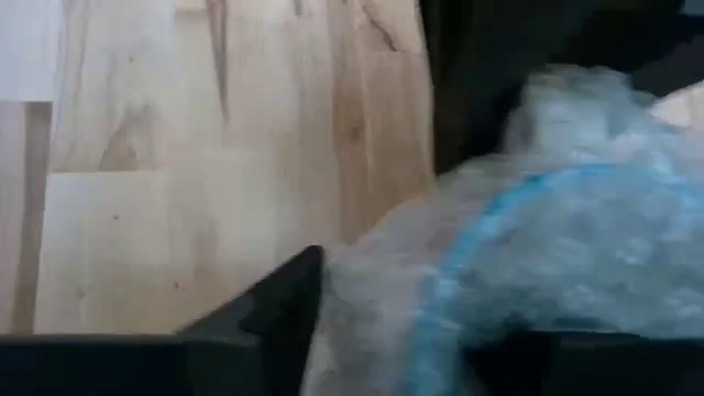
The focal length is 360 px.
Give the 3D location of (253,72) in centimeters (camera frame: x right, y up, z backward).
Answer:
(-4.2, 5.4, -14.8)

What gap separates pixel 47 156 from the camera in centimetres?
12.9

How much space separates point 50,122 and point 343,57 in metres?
0.116

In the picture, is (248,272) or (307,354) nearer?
(307,354)

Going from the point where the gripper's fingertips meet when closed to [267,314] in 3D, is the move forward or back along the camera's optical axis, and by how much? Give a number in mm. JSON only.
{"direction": "back", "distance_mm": 45}

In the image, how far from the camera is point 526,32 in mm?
70

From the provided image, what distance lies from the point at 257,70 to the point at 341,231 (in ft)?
0.247

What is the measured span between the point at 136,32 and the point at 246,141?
0.062 meters

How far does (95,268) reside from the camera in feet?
0.403

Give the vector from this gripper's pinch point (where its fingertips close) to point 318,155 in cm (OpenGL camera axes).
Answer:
(-2.5, 3.8, -3.7)

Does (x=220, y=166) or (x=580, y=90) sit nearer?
(x=580, y=90)

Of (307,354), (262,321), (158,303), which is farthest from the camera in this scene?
(158,303)

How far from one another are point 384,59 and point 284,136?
0.058m

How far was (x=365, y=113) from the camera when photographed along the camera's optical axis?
15.3 cm

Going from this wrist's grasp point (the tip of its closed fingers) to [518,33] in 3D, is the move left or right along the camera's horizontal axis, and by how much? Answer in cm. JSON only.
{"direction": "right", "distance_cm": 2.2}

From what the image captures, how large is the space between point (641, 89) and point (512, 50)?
0.032m

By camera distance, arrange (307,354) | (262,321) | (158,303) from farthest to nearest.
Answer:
(158,303)
(307,354)
(262,321)

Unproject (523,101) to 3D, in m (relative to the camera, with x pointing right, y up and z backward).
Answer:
(0.037, 0.022, -0.077)

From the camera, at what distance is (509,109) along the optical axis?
0.259 ft

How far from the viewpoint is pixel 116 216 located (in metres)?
0.128

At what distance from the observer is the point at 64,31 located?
0.137m

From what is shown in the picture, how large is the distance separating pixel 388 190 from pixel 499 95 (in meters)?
0.076

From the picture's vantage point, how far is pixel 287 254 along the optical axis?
0.138 m

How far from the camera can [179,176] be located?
0.445 feet

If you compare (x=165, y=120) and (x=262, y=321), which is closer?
(x=262, y=321)

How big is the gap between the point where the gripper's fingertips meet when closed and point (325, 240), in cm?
3.9

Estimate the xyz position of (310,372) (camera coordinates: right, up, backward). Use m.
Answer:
(-0.016, -0.064, -0.132)
